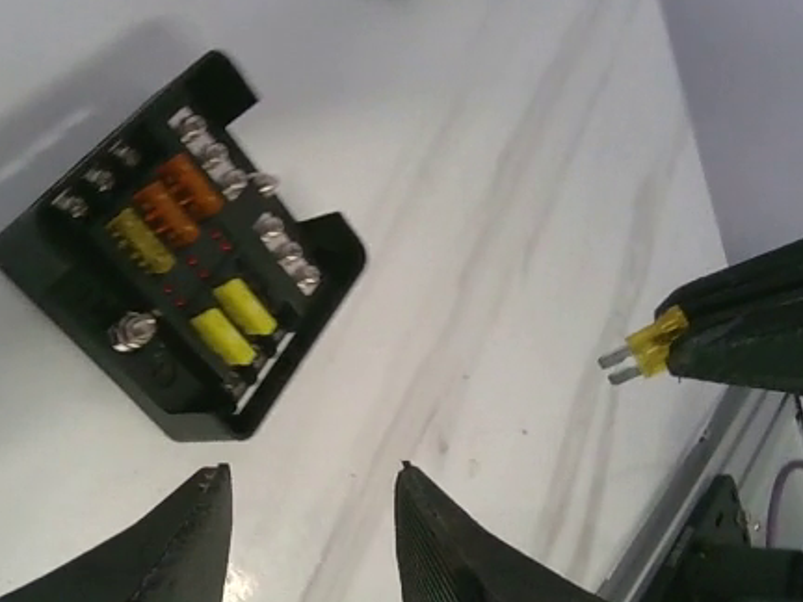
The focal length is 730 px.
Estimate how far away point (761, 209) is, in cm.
57.7
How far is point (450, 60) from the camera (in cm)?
35.2
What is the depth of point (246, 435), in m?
0.211
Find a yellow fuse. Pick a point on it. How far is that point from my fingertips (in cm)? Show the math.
Where the fingertips would meet: at (281, 475), depth ≈ 15.0 cm
Yellow fuse: at (251, 318), depth ≈ 21.3 cm
Forward = object depth − fingertip depth = 21.3 − 15.0 = 6.3 cm
Right of the fingertips ≈ -1.1 cm
Down from the fingertips ≈ -3.8 cm
Total distance = √(forward² + right² + down²) = √(6.3² + (-1.1)² + (-3.8)²) = 7.4 cm
